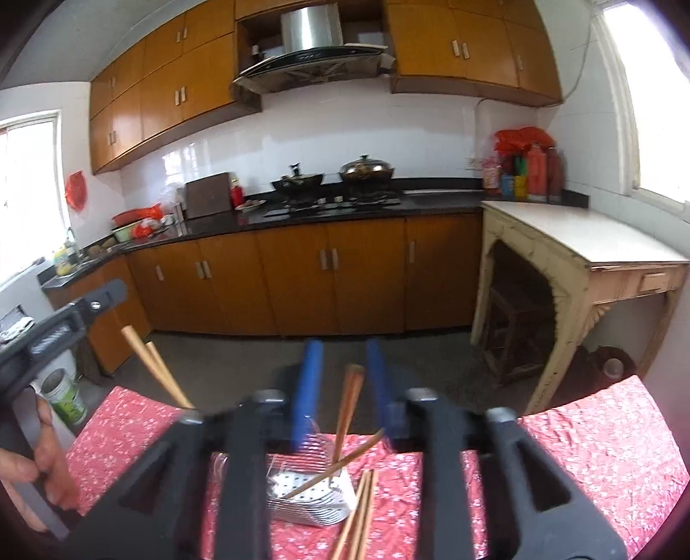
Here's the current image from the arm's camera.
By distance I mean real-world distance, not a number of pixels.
1. Judging from the image, how far is point (432, 354) from point (359, 107)? Reply in plain English.
The straight-line distance between point (432, 354) and point (359, 107) is 1.55 metres.
2. Please compute the straight-line distance between point (209, 175) and point (539, 160). Reply in plain English.
Measured point to point, point (209, 175) and point (539, 160) are 2.21 metres apart.
3. Let me know the depth of point (432, 354). Reply in plain English.
The depth at point (432, 354) is 1.32 metres.
4. Where along the depth axis is point (330, 198), counting from the camera? Reply in plain English.
Relative to the camera, point (330, 198) sits at a depth of 1.40 metres.
5. Does the gap between the lens and point (475, 198) exceed 0.6 metres?
yes
6. From point (475, 198), how far is point (389, 430)? Reply in plain English.
The distance of point (475, 198) from point (389, 430) is about 1.53 metres.
